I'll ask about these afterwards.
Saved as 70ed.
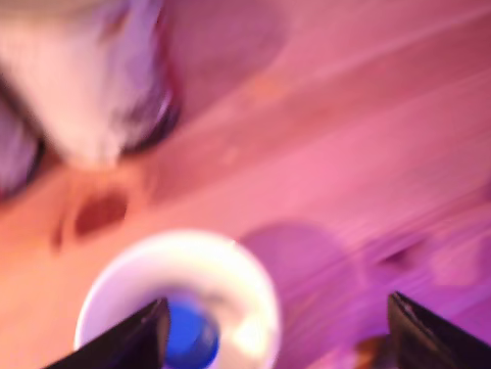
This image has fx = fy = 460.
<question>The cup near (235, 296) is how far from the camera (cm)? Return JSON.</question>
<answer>{"value_cm": 21}</answer>
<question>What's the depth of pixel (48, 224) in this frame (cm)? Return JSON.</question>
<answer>{"value_cm": 29}</answer>
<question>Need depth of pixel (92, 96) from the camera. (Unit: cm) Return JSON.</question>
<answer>{"value_cm": 25}</answer>
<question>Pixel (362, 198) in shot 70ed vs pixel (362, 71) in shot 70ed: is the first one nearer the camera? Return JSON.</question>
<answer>{"value": true}</answer>
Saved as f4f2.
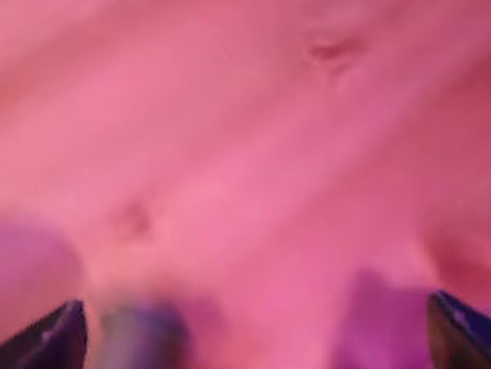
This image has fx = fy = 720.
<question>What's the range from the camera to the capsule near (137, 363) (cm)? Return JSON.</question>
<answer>{"value_cm": 27}</answer>
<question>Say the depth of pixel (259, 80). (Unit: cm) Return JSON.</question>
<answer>{"value_cm": 37}</answer>
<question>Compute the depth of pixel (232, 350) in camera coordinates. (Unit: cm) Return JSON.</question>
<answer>{"value_cm": 27}</answer>
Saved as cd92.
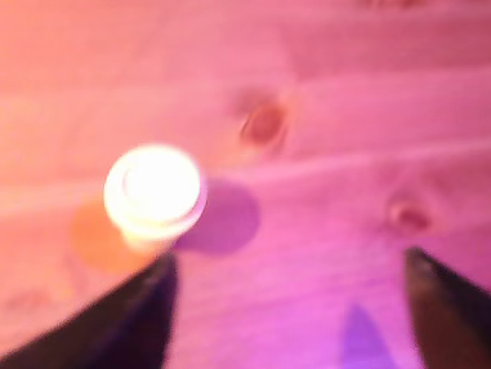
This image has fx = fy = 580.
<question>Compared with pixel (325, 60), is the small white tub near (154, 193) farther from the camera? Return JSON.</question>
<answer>{"value": false}</answer>
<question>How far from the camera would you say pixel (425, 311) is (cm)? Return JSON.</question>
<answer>{"value_cm": 11}</answer>
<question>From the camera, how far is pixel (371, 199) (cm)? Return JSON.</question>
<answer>{"value_cm": 28}</answer>
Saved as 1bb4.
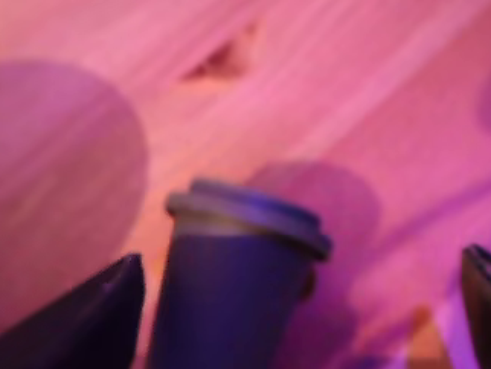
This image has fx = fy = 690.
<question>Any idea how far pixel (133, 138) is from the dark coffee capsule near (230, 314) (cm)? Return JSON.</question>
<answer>{"value_cm": 7}</answer>
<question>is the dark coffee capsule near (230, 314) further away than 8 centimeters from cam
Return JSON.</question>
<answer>{"value": true}</answer>
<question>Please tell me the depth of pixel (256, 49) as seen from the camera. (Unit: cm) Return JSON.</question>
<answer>{"value_cm": 19}</answer>
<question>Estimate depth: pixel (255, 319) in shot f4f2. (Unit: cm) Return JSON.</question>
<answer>{"value_cm": 28}</answer>
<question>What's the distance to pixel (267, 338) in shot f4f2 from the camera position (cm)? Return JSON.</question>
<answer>{"value_cm": 28}</answer>
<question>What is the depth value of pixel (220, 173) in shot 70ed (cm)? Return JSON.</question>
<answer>{"value_cm": 31}</answer>
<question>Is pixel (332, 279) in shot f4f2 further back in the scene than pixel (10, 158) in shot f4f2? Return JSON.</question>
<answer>{"value": false}</answer>
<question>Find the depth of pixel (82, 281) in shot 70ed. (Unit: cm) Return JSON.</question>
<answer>{"value_cm": 28}</answer>
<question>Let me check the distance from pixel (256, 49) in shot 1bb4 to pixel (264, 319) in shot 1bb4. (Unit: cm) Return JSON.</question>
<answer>{"value_cm": 9}</answer>
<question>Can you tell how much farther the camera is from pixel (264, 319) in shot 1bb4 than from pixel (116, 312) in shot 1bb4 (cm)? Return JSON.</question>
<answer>{"value_cm": 2}</answer>
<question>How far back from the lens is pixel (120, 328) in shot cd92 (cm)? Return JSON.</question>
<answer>{"value_cm": 10}</answer>
